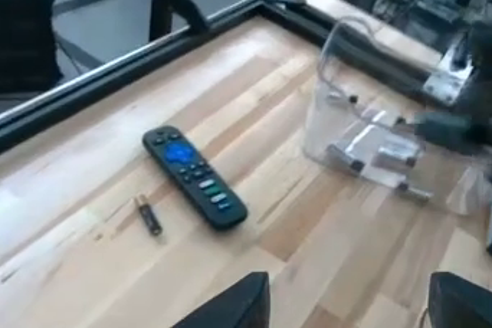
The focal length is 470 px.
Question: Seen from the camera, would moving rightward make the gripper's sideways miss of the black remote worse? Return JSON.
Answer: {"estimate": "yes"}

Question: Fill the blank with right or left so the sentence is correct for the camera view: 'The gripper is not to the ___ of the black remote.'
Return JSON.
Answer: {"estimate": "left"}

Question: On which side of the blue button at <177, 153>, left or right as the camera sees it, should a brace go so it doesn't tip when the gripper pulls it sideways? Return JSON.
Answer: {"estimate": "right"}

